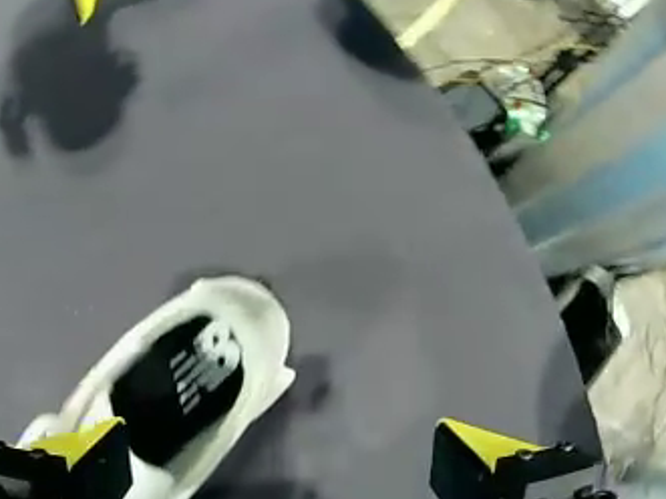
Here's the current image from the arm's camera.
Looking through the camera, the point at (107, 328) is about 25.8 cm away.
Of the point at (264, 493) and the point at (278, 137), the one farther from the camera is the point at (278, 137).
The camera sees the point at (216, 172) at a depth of 30.6 cm.
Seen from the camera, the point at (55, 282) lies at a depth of 25.6 cm.
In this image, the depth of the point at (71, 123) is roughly 28.8 cm.
